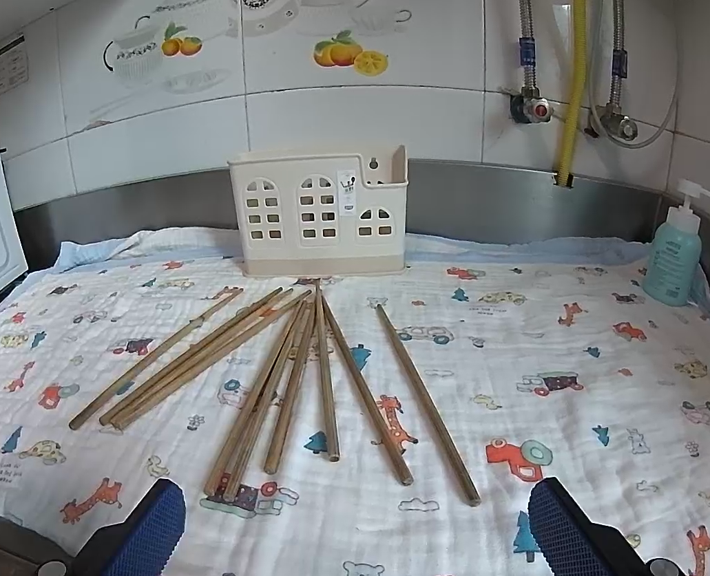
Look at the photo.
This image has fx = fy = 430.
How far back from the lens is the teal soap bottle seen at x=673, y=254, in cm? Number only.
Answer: 42
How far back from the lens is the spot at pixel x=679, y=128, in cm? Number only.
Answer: 49
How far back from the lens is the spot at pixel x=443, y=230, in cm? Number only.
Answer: 60
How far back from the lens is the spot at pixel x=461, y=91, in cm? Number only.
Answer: 54
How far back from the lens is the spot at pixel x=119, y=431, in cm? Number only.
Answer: 26
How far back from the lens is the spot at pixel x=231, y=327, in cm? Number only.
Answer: 38
